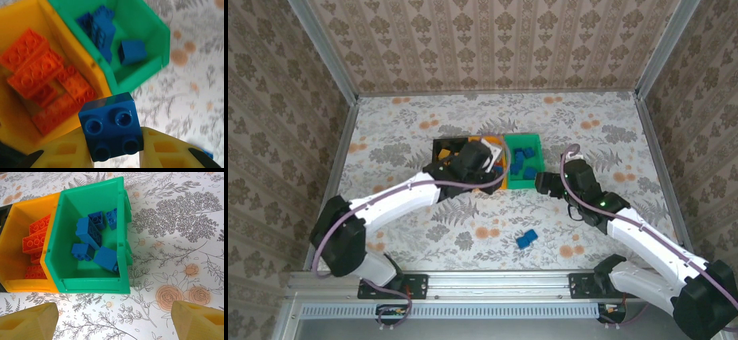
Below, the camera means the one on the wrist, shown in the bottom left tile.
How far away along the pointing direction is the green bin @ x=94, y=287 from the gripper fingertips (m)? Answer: 0.100 m
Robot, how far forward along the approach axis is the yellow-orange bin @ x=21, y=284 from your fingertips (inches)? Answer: 5.3 in
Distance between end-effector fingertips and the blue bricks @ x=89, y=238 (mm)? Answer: 157 mm
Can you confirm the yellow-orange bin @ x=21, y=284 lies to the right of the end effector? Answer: no
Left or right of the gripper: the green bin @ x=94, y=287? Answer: left
